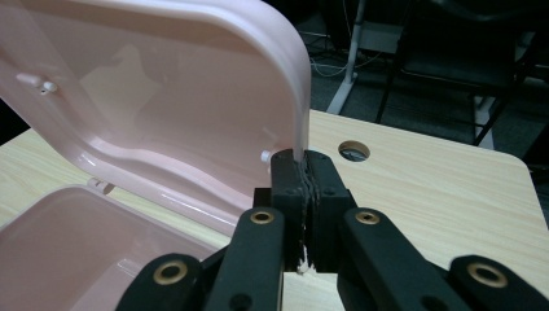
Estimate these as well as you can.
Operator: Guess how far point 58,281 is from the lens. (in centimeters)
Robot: 26.3cm
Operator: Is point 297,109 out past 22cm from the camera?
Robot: no
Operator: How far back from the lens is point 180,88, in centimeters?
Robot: 16.4cm
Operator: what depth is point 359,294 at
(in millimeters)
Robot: 67mm
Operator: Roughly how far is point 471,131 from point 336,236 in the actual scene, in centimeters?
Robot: 169.2cm
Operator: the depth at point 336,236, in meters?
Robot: 0.079m
